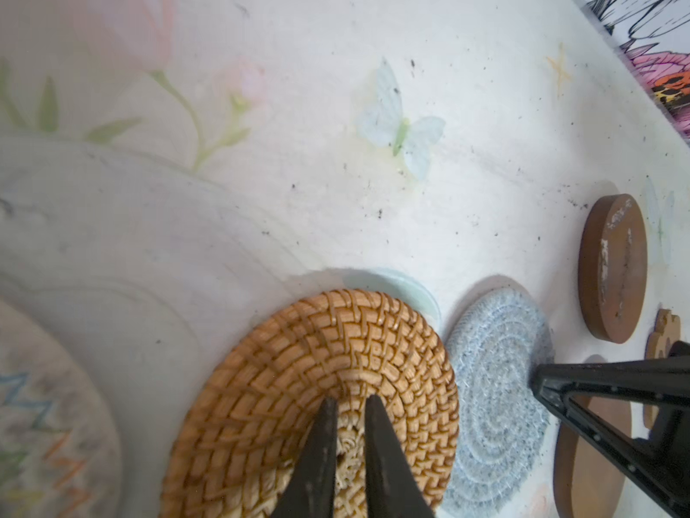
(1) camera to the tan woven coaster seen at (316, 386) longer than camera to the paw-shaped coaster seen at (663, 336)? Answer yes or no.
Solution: no
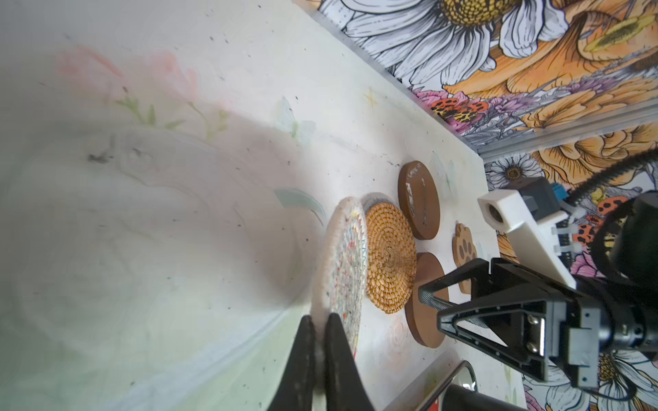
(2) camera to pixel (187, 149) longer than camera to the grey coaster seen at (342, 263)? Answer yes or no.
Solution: yes
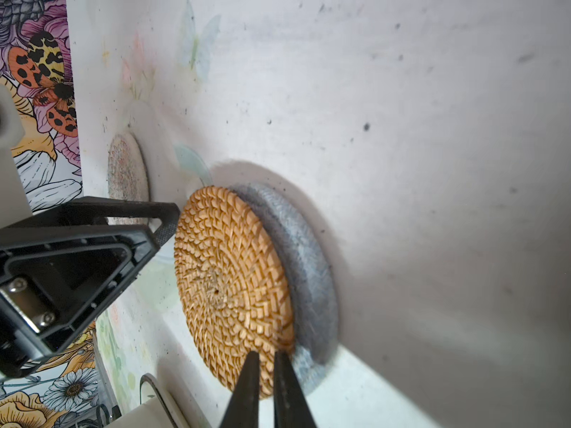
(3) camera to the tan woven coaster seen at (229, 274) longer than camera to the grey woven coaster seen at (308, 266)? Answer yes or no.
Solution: yes
